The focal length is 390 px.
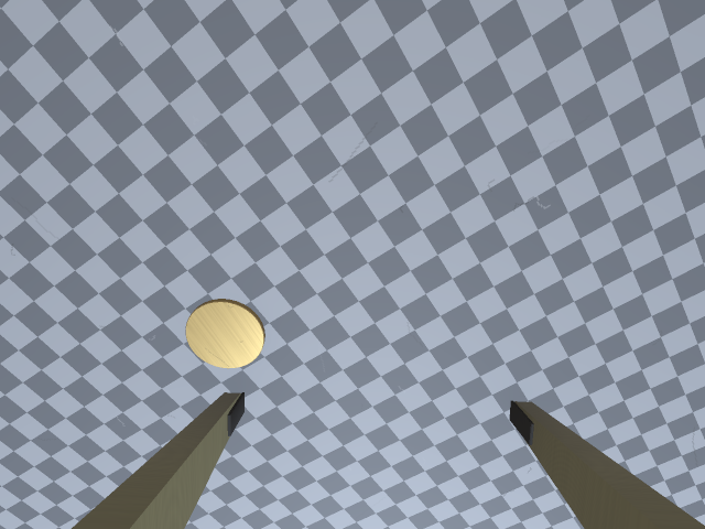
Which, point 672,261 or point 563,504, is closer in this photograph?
point 672,261

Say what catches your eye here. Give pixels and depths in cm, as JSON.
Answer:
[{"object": "coin", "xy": [225, 333], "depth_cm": 12.1}]

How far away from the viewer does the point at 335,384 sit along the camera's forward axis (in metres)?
0.131

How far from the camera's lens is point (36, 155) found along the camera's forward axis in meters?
0.103

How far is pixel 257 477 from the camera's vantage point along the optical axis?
146 mm

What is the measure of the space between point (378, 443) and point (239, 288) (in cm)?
7.5

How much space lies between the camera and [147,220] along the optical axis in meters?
0.109

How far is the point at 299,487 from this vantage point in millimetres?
148

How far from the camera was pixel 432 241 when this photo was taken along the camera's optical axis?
112 millimetres

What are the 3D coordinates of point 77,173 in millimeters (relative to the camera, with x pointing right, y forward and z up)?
(-73, 104, 24)

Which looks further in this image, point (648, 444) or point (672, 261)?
point (648, 444)

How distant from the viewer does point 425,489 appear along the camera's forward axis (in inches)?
5.87

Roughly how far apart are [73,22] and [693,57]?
0.147 metres

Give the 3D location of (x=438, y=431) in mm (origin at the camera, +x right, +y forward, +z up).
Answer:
(30, 138, -59)

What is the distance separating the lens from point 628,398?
5.25 inches

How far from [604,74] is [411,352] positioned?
3.57 inches

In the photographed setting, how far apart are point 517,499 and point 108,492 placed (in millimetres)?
155
